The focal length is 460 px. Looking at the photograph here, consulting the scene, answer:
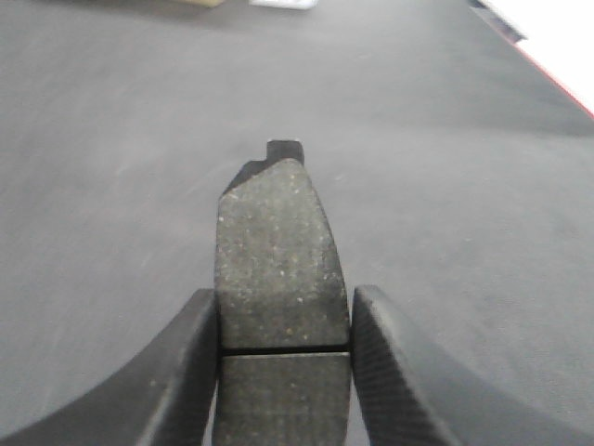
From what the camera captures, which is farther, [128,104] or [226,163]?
[128,104]

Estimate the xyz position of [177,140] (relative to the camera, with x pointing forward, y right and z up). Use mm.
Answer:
(612, -145, 82)

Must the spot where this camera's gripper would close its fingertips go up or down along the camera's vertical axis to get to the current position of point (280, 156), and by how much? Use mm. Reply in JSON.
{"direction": "up", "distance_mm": 46}

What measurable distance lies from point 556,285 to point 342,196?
274 mm

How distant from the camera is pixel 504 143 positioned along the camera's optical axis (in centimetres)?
78.8

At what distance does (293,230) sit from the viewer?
135 mm

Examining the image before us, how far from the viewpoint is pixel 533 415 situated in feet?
0.213

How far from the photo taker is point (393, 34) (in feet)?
3.505

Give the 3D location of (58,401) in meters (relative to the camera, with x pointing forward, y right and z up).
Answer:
(0.348, -0.173, -0.151)

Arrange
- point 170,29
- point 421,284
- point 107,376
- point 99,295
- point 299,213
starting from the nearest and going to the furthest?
point 299,213 → point 107,376 → point 99,295 → point 421,284 → point 170,29

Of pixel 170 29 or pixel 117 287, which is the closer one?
pixel 117 287

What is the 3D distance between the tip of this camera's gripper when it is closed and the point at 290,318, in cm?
0.2

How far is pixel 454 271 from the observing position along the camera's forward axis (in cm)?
53.3

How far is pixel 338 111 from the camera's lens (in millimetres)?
756

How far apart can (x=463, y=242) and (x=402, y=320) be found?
51.8 centimetres

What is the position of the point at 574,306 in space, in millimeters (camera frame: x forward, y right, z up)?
(530, 332, -120)

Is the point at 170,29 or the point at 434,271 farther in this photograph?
the point at 170,29

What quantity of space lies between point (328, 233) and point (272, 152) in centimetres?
3.6

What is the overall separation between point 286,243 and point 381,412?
0.179 ft

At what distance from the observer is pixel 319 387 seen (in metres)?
0.119

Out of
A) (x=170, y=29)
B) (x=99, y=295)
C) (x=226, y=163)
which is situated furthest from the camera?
(x=170, y=29)

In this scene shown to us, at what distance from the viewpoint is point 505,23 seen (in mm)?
1298

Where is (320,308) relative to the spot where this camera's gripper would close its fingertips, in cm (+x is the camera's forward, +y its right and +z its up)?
(0.3, 0.9, 0.1)

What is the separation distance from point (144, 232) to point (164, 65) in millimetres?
376

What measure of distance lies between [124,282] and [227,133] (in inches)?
11.18

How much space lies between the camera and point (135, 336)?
0.398m

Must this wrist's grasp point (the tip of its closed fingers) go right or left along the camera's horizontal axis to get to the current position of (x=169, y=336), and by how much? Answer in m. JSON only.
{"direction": "left", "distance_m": 0.024}
